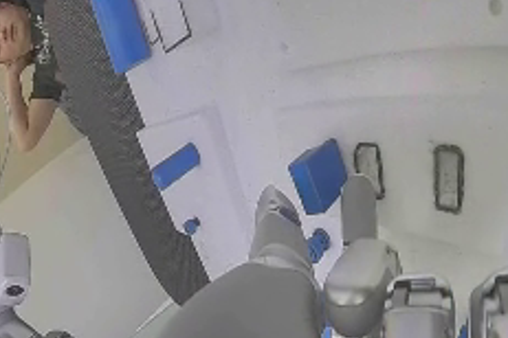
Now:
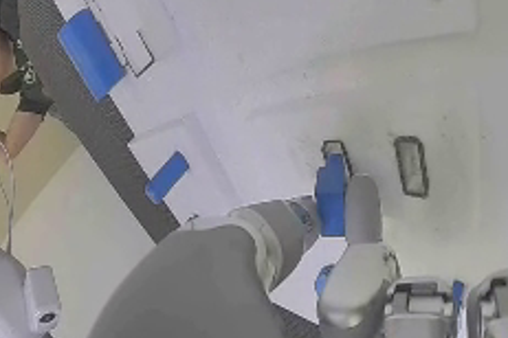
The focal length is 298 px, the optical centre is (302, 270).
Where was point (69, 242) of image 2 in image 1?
[54, 232]
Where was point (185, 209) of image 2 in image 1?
[184, 208]
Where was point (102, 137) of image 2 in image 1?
[109, 125]
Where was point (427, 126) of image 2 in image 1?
[468, 137]
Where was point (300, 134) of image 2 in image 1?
[332, 135]
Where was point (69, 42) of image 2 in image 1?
[100, 8]
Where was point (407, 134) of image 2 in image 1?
[450, 143]
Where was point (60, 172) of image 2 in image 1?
[56, 160]
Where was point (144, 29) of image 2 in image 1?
[186, 1]
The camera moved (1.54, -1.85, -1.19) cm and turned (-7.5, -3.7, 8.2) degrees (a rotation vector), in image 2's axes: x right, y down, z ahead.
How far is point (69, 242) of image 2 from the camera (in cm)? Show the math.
In image 1: (54, 232)
Lens distortion: too large to triangulate
Depth: about 100.7 cm
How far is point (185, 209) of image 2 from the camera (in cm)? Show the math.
In image 1: (184, 208)
Lens distortion: too large to triangulate
Depth: about 28.8 cm
